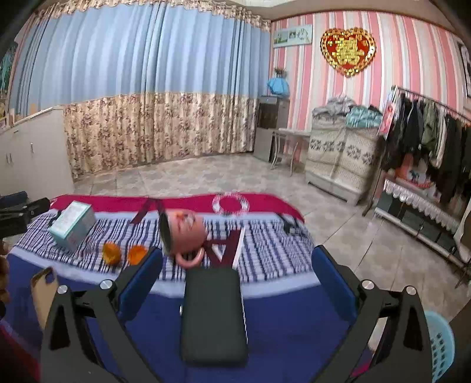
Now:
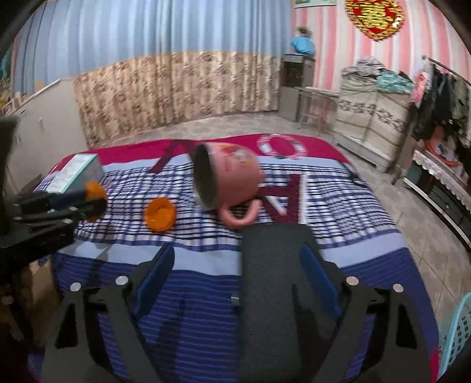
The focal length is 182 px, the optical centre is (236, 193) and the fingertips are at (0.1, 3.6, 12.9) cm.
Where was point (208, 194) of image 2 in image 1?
[169, 244]
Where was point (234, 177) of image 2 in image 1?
[184, 235]
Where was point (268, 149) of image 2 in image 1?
[218, 208]
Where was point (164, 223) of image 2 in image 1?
[140, 261]
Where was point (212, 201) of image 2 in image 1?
[170, 250]
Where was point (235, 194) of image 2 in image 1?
[185, 246]
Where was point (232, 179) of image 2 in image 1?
[183, 237]
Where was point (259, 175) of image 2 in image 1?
[204, 232]
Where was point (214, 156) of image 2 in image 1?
[171, 222]
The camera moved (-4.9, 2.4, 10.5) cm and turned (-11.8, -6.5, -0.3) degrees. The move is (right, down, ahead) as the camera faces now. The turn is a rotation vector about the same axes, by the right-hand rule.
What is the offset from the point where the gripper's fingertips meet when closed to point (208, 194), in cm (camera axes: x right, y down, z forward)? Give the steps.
In image 1: (169, 244)
Lens distortion: too large to triangulate
Depth ≈ 20.9 cm
Right of the camera = (x − centre x) × depth ÷ focal length = (208 − 236) × 20.9 ÷ 182 = -3.2 cm
Down from the camera = (y − centre y) × depth ÷ focal length = (194 − 193) × 20.9 ÷ 182 = 0.1 cm
Offset = (right, down, depth) − fingertips = (-3.2, 0.1, 20.9) − (0.1, 3.6, 12.9) = (-3.3, -3.5, 8.0) cm
Would closing now pinch that exact spot? no
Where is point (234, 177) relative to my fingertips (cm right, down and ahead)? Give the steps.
In image 1: (184, 235)
Lens distortion: too large to triangulate
Depth ≈ 18.7 cm
Right of the camera = (x − centre x) × depth ÷ focal length = (234 − 236) × 18.7 ÷ 182 = -0.2 cm
Down from the camera = (y − centre y) × depth ÷ focal length = (177 − 193) × 18.7 ÷ 182 = -1.6 cm
Offset = (right, down, depth) − fingertips = (-0.2, -1.6, 18.7) − (0.1, 3.6, 12.9) = (-0.3, -5.2, 5.8) cm
Would closing now pinch that exact spot? no
